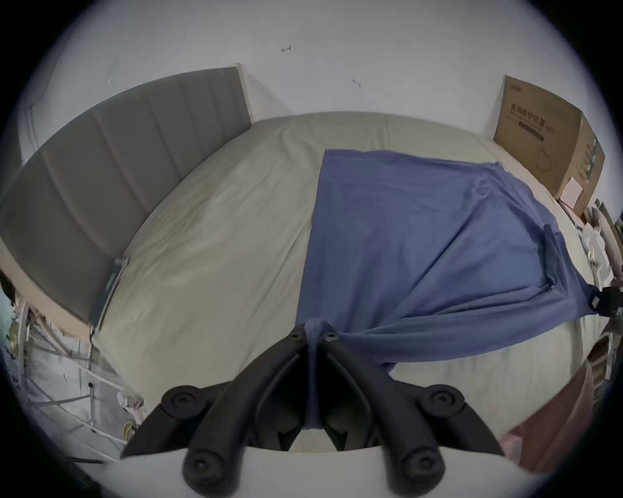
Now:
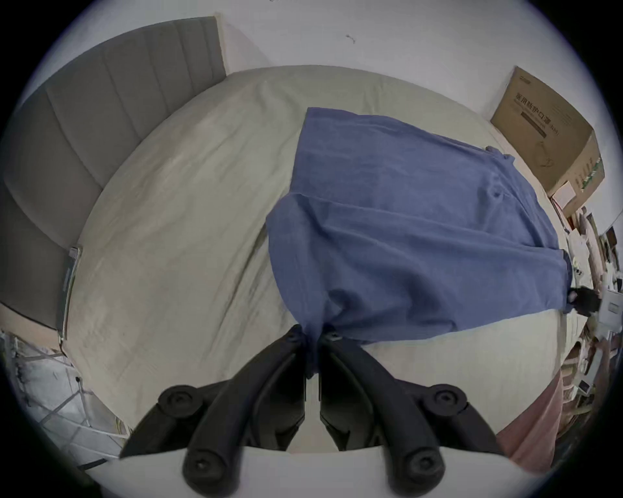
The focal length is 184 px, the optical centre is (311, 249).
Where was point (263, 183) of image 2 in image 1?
[291, 215]
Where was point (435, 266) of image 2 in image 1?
[428, 269]
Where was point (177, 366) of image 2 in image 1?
[215, 347]
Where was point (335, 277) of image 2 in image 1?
[345, 277]
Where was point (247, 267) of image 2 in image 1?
[279, 274]
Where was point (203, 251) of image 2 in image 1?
[246, 263]
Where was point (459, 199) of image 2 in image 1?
[453, 215]
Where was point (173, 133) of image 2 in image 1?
[213, 176]
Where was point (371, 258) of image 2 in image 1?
[373, 265]
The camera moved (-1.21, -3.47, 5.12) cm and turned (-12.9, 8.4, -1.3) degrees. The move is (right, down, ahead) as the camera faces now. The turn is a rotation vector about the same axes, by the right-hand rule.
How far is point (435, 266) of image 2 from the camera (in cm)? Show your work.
Match in image 1: (428, 269)
Lens distortion: too large to triangulate
Depth ≈ 14.9 cm
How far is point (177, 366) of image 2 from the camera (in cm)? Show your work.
Match in image 1: (215, 347)
Lens distortion: too large to triangulate
Depth ≈ 10.7 cm
